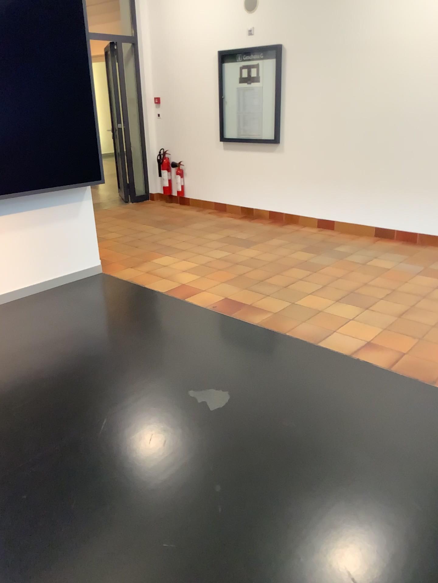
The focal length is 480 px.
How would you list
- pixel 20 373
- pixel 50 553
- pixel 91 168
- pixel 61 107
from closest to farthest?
pixel 50 553
pixel 20 373
pixel 61 107
pixel 91 168

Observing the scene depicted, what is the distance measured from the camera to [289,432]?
2.34 m

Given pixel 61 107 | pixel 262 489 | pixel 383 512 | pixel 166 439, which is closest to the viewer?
pixel 383 512

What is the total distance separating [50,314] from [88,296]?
41 centimetres

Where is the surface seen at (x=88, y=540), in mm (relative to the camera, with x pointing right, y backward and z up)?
(-476, -1784, -941)

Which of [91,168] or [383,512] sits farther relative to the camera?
[91,168]

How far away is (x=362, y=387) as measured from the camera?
2.70 metres

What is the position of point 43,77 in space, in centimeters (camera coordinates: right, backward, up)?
(-129, -356, 153)

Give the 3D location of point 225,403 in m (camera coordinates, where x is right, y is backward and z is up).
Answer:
(0.04, -2.58, -0.63)

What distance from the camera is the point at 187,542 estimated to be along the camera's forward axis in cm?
177

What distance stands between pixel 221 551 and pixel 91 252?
330cm

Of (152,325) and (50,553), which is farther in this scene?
(152,325)

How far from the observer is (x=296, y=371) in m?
2.88

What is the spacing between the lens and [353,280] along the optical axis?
14.0ft

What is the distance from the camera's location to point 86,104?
3.87m

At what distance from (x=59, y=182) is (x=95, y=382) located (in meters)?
1.80

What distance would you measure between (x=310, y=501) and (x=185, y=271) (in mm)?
2894

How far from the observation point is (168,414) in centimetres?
249

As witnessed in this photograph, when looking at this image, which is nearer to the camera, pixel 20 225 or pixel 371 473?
pixel 371 473

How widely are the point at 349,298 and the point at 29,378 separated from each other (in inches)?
96.1

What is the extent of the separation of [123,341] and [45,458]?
3.76 feet

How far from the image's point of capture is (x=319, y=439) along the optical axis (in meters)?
2.29

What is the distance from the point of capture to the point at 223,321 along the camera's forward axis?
3.56 meters
